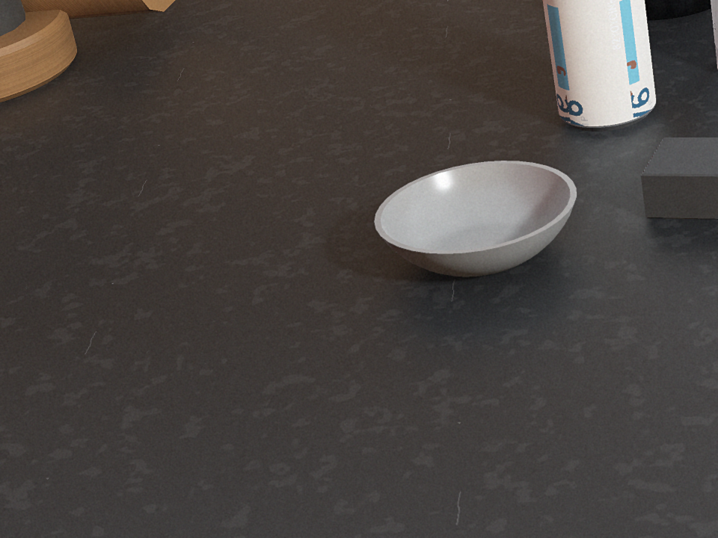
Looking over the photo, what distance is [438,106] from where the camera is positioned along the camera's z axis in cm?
104.0

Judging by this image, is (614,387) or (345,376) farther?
(345,376)

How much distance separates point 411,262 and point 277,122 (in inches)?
9.67

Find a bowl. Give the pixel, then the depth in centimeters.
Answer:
(477, 217), 88.8 centimeters

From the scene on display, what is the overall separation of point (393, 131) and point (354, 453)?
0.33 metres

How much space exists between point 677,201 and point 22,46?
505 mm

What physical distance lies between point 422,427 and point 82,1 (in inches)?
22.61

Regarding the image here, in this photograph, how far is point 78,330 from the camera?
0.87m

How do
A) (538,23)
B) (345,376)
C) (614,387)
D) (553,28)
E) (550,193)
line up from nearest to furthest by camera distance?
(614,387) < (345,376) < (550,193) < (553,28) < (538,23)

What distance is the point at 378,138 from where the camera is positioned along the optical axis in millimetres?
1014

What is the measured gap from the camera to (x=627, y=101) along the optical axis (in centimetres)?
95.5

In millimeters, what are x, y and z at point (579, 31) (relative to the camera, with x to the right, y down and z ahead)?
(115, -125, 938)

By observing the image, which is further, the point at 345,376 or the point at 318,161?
the point at 318,161

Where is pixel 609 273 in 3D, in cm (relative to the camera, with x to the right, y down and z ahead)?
(11.5, 0.2, 82.4)

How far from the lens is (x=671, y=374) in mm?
738

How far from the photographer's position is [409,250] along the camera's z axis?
0.82 m

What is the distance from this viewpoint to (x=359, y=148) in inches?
39.62

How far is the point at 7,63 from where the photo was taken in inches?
46.18
